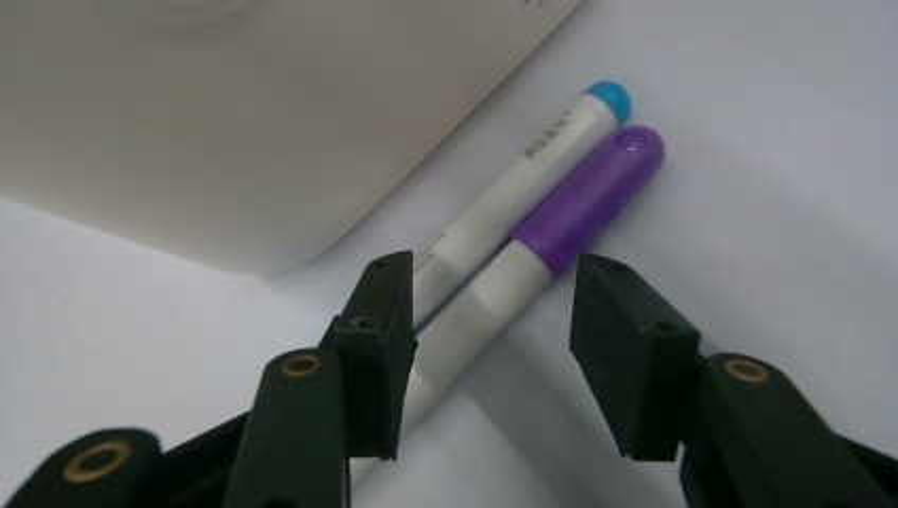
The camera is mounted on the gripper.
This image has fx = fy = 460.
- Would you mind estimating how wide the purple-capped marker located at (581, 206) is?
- approx. 0.015 meters
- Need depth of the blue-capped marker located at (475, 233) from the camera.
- approx. 0.123 meters
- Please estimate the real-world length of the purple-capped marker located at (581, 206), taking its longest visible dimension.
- approx. 0.046 meters
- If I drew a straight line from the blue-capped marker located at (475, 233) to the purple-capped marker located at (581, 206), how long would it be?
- approx. 0.028 meters
